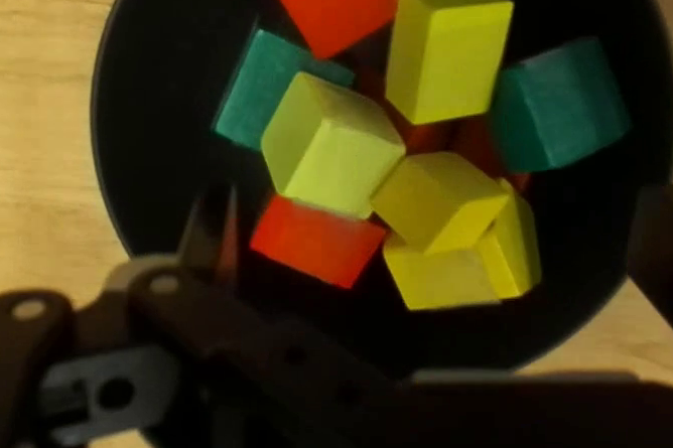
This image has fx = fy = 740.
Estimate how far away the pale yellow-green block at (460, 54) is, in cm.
21.7
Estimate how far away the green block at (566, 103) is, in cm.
21.5
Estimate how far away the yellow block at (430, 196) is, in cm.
21.9
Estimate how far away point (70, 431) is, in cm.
11.1
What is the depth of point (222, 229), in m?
0.13
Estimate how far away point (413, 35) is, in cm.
20.9
